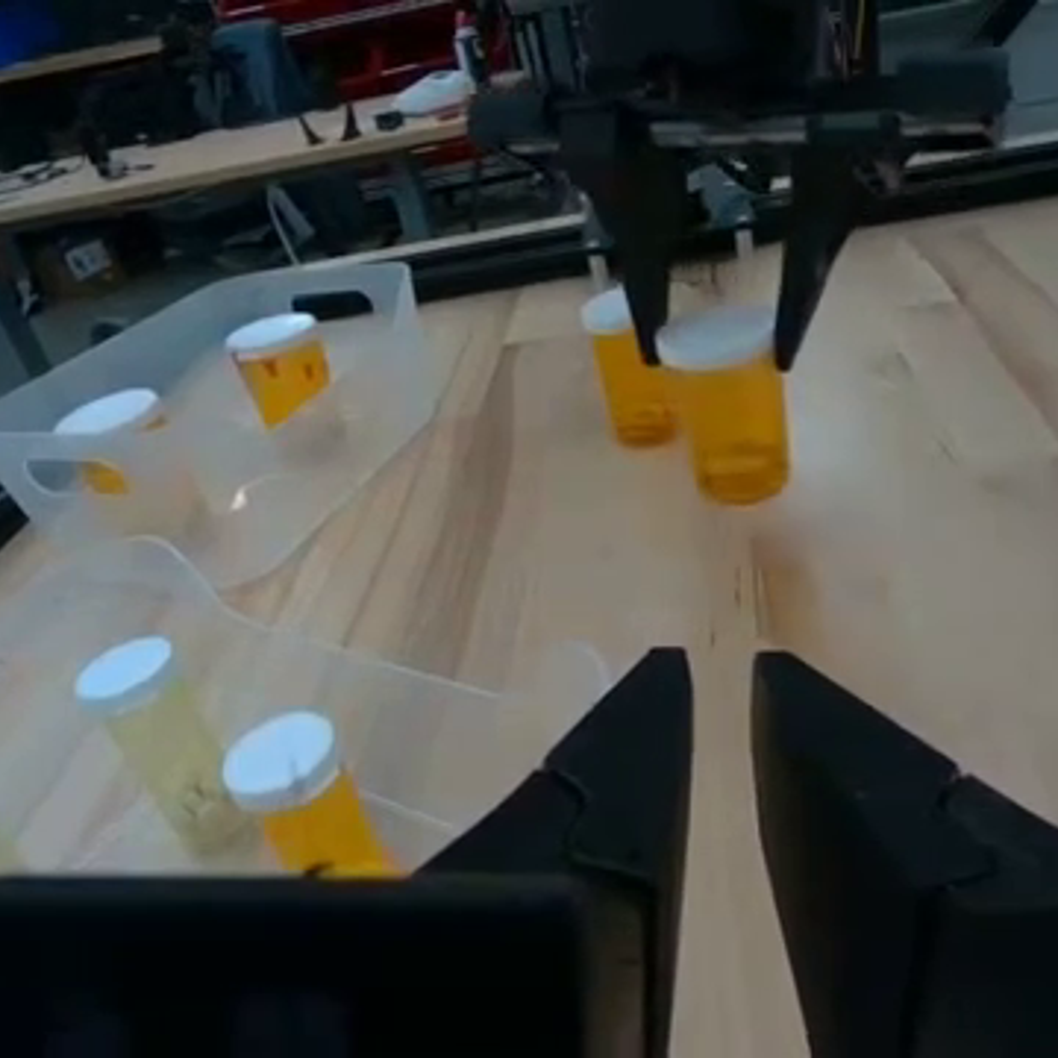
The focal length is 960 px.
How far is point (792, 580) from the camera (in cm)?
35.6
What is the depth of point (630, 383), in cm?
44.9
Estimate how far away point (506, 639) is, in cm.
35.3
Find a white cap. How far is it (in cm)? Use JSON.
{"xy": [283, 762], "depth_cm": 22.0}
